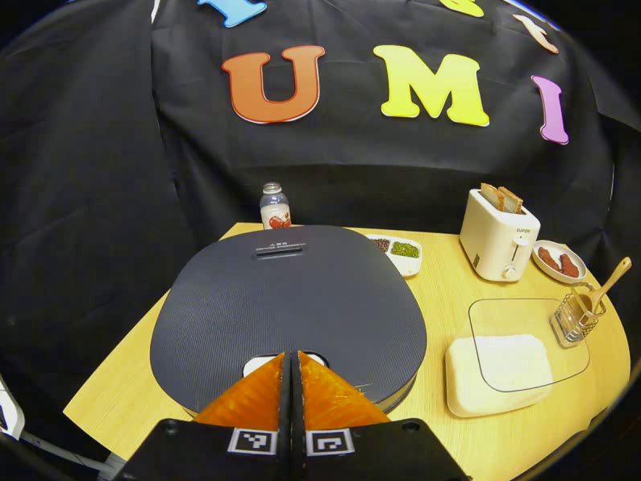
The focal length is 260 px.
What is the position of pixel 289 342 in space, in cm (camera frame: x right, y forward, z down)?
(-2.1, 16.7, 8.1)

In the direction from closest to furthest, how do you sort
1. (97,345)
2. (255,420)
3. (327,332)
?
(255,420) → (327,332) → (97,345)

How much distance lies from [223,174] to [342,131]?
39.7 centimetres

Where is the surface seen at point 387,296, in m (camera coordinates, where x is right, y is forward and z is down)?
(0.055, 0.201, 0.051)

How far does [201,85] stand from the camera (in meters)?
0.60

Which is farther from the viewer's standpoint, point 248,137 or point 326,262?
point 248,137

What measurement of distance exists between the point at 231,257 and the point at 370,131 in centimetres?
58.3

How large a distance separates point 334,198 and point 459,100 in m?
0.52

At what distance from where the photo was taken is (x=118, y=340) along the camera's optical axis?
0.60 metres

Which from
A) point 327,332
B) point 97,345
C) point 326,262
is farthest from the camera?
point 97,345

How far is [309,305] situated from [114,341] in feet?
2.78

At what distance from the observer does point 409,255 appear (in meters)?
0.55

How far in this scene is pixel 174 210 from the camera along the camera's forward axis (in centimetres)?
77.8

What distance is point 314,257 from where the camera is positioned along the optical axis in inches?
9.74

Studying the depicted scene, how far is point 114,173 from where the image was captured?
0.55m

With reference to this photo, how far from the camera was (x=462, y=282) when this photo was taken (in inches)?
18.27

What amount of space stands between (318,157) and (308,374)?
2.214 ft

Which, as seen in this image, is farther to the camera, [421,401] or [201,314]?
[421,401]

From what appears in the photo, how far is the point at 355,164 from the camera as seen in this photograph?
693 millimetres

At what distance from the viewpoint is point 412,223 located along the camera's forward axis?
0.76 metres

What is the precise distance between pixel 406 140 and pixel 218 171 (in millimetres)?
585

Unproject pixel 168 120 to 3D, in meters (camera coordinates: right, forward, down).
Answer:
(-0.486, 0.654, -0.460)

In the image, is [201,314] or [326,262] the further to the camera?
[326,262]
